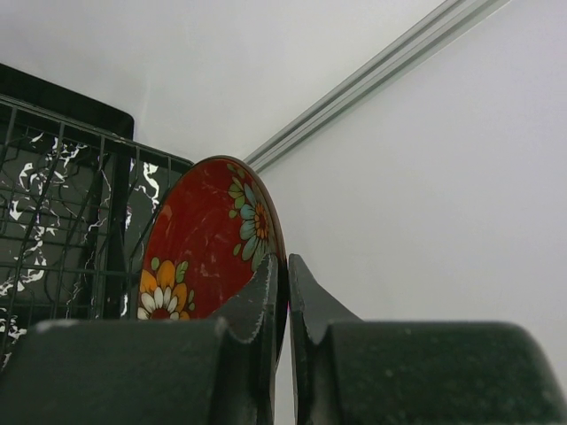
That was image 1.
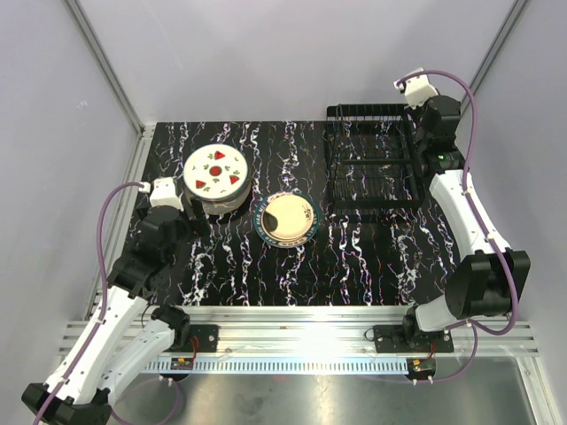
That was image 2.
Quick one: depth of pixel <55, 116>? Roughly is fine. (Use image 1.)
20 centimeters.
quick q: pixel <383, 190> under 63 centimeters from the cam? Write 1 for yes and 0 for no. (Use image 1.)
1
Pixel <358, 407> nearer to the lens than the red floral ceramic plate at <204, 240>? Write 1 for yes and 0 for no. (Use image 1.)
1
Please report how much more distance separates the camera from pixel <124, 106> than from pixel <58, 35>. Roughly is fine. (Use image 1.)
10 centimeters.
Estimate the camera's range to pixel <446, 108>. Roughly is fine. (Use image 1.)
39 centimeters.
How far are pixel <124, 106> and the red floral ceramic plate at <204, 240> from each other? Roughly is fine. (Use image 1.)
33 centimeters.
